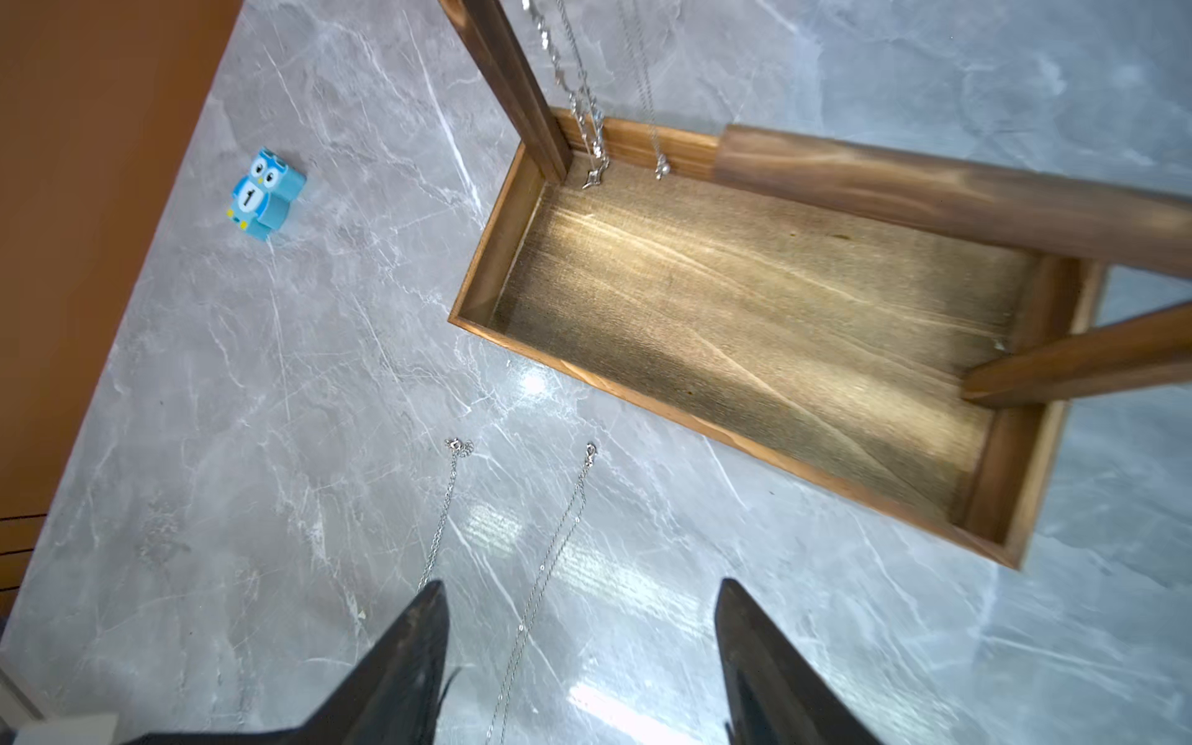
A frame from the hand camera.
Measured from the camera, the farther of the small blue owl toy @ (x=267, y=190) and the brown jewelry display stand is the small blue owl toy.
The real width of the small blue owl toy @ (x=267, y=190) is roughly 5.3 cm.
